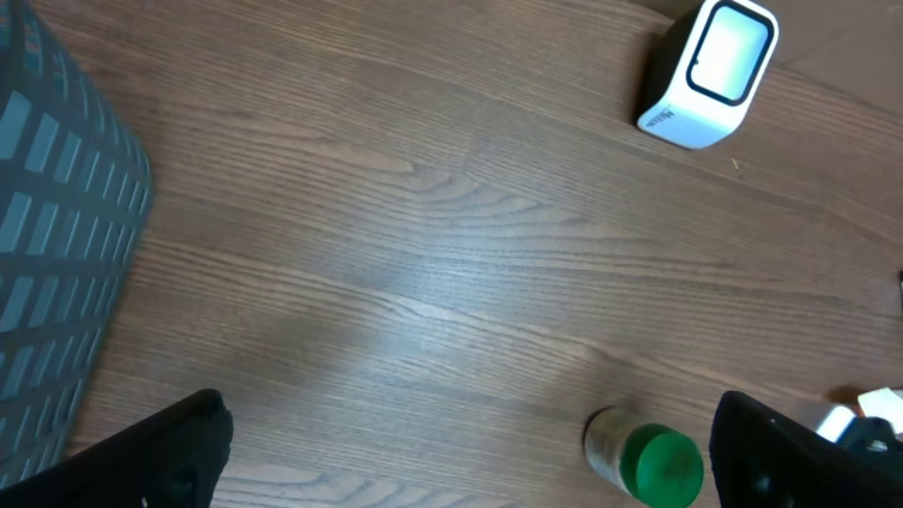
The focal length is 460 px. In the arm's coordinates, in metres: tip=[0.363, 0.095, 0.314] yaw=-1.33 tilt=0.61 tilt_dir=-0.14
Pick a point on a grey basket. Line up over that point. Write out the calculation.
Grey basket: pixel (76, 195)
Spot straight below the gripper: (359, 329)
Error right in the image ≈ -0.156 m
Error up in the image ≈ 0.076 m
Image right, in the arm's axes = (cos(yaw), sin(yaw)) = (cos(-1.33), sin(-1.33)) = (0.238, -0.971)
Image up, in the arm's axes = (-sin(yaw), cos(yaw)) = (0.971, 0.238)
Move = error right · image right + error up · image up = -0.156 · (0.238, -0.971) + 0.076 · (0.971, 0.238) = (0.037, 0.170) m
New position = tip + move = (0.363, 0.095) + (0.037, 0.170) = (0.400, 0.265) m
Length of the move = √(0.037² + 0.170²) = 0.174 m
Lined up before moving (within 0.02 m)? 0.174 ≥ 0.02, so no
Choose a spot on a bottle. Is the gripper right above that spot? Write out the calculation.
Bottle: pixel (644, 456)
Spot straight below the gripper: (359, 329)
Error right in the image ≈ 0.224 m
Error up in the image ≈ -0.098 m
Image right, in the arm's axes = (cos(yaw), sin(yaw)) = (cos(-1.33), sin(-1.33)) = (0.238, -0.971)
Image up, in the arm's axes = (-sin(yaw), cos(yaw)) = (0.971, 0.238)
Move = error right · image right + error up · image up = 0.224 · (0.238, -0.971) + (-0.098) · (0.971, 0.238) = (-0.042, -0.241) m
New position = tip + move = (0.363, 0.095) + (-0.042, -0.241) = (0.321, -0.146) m
Length of the move = √((-0.042)² + (-0.241)²) = 0.245 m
Lined up (within 0.02 m)? 0.245 ≥ 0.02, so no
